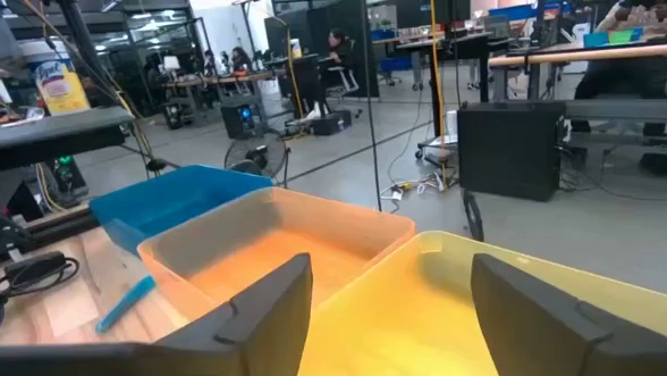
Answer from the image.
Prompt: Please estimate how far the blue marker lies ahead of the gripper tips along its pointing axis.
Response: ~28.0 centimeters

Prompt: How far forward of the tool tip is the yellow tray at (x=397, y=353), along the tool axis?
Response: ~14.1 centimeters

Prompt: Checking alignment with the yellow tray at (x=397, y=353): does the arm go left or right?
Response: Right

Prompt: The blue marker: lateral and vertical shift needed to align the TCP?
Response: 26.8 centimeters left and 18.6 centimeters down

Prompt: Find how much the yellow tray at (x=397, y=353) is above or below the end effector axis, per the wrist camera.
Response: 16.0 centimeters down

